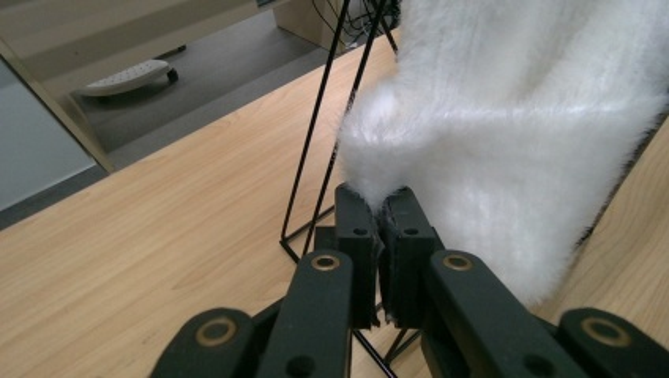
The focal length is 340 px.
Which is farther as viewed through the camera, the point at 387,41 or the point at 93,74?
the point at 93,74

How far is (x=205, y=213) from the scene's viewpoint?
0.324m

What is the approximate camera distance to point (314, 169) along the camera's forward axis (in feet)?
1.139

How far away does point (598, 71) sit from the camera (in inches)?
4.16

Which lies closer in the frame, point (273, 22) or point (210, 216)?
point (210, 216)

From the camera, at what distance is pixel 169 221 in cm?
32.3

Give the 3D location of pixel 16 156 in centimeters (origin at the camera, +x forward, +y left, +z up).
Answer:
(106.7, 100.0, 10.2)

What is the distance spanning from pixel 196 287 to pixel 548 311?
260 mm

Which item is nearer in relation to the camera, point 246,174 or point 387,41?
point 246,174

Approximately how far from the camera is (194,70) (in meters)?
1.735

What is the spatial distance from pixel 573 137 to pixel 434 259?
5.8cm

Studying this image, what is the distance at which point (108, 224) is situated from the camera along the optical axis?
329 mm

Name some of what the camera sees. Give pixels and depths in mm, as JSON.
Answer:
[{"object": "hat", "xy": [513, 118], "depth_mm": 87}]

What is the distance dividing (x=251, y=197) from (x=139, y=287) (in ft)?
0.393

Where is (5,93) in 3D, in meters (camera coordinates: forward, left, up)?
(0.975, 0.942, 0.274)

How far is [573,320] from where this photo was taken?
5.4 centimetres

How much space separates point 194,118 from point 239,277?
4.402ft

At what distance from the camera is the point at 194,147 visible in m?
0.392
